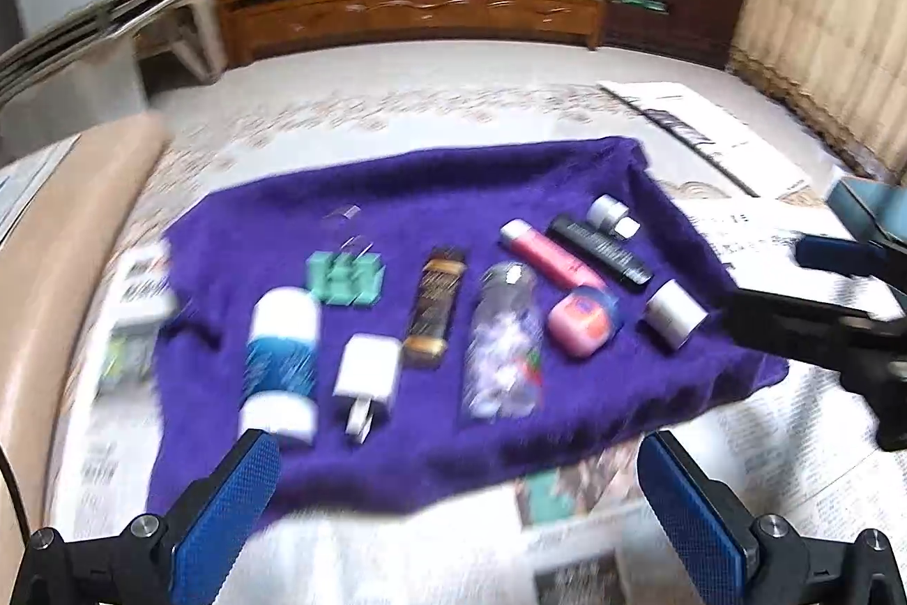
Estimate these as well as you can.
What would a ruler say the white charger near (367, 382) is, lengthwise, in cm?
5.1 centimeters
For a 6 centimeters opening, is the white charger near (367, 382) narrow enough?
Yes
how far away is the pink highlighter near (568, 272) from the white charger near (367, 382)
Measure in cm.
13.9 centimeters
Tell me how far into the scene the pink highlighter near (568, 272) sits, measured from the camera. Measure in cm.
25.5 centimeters
